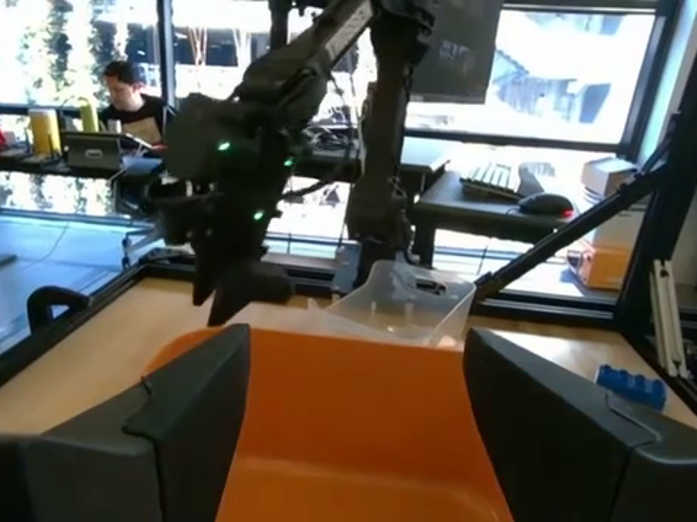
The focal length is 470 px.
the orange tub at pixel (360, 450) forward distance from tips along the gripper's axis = 211 millimeters.
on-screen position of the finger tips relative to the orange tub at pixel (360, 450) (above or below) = Above.
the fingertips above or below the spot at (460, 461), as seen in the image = Above.
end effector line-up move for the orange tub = 29 millimeters right; 217 millimeters down.
